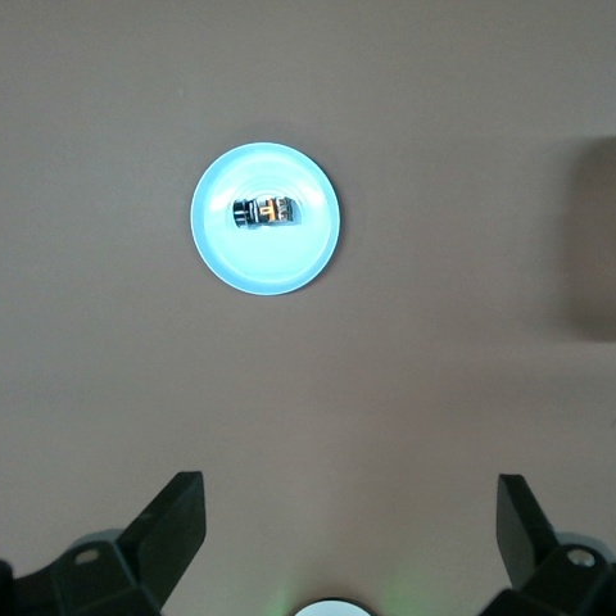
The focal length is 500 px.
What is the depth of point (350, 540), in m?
0.691
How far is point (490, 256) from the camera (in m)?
0.628
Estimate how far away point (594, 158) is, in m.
0.607
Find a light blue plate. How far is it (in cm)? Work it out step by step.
Position in the image: (266, 259)
Edge pixels: (265, 143), (265, 294)
Size in the image = 294 − 143 = 151 px
Actual size ≈ 18.4 cm
Depth = focal length × actual size / size in the image = 500 × 18.4 / 151 = 60.9 cm
